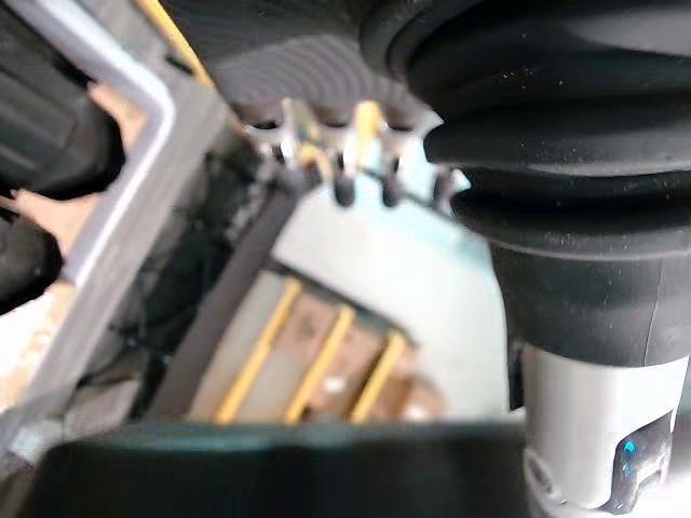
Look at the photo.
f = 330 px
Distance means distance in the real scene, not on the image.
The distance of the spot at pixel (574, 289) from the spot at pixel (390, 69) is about 6.2 centimetres.
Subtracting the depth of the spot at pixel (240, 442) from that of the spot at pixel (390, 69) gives -10.9 centimetres.
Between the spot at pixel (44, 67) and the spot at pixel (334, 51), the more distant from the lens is the spot at pixel (44, 67).
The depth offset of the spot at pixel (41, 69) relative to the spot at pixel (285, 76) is 16.9 centimetres.
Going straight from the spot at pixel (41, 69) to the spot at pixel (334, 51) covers 34.6 centimetres.
